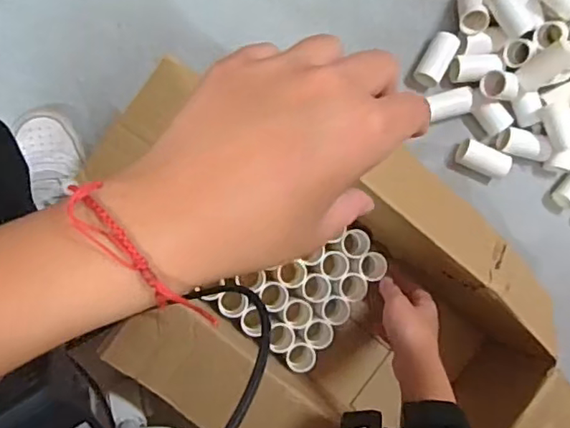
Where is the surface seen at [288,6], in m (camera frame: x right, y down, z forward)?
(0.003, -0.230, 0.651)

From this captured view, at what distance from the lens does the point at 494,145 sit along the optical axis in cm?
67.3

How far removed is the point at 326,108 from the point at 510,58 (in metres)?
0.54

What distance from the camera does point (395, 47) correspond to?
662 mm

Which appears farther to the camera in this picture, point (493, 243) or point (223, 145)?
point (493, 243)

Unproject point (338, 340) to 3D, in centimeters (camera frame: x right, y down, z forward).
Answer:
(5.8, 14.0, 63.2)

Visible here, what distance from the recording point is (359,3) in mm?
662

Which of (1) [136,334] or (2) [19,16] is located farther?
(2) [19,16]

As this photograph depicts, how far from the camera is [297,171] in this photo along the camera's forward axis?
7.07 inches

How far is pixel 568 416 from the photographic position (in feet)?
1.81

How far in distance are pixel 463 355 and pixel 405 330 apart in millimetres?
219

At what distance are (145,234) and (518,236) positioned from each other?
2.031 feet

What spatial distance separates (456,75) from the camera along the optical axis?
0.66 meters

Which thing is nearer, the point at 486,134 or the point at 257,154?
the point at 257,154

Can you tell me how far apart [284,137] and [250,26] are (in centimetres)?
50.2

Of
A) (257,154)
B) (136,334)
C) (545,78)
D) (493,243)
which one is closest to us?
(257,154)

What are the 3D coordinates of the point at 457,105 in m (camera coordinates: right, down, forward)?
(0.187, -0.118, 0.648)

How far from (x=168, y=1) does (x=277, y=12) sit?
0.12m

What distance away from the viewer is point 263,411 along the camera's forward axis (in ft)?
1.60

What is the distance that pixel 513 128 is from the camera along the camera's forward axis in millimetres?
662

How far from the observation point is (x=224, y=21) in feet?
2.11

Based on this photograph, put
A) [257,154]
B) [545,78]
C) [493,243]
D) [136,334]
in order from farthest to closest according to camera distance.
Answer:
[545,78]
[493,243]
[136,334]
[257,154]

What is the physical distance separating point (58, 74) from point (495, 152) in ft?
1.60
